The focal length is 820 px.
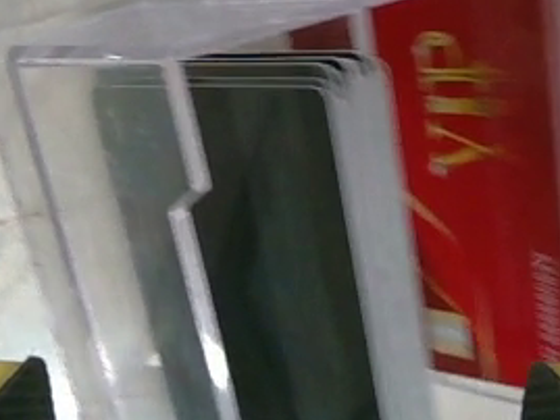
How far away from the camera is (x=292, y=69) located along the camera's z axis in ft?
0.429

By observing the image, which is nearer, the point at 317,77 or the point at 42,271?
the point at 317,77

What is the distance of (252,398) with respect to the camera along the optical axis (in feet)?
0.544

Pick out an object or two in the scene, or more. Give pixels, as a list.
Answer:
- clear plastic box (252,283)

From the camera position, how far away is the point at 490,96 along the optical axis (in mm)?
148

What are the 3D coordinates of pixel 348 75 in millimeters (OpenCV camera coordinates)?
(11, -21, 128)

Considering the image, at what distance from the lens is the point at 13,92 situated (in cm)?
15.5

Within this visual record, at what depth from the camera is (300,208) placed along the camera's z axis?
0.140m

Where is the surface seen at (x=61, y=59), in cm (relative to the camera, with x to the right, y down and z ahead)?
(-4.3, -3.0, 15.9)

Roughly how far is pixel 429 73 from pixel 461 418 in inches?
5.55

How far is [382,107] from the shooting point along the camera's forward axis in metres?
0.134

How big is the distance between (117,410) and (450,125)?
0.096m

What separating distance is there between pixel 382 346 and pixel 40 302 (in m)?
0.071

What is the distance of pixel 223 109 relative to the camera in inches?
5.55

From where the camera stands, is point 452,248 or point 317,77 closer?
point 317,77

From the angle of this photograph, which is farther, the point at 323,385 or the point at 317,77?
the point at 323,385

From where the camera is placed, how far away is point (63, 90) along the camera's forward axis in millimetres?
161

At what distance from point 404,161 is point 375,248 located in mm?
31
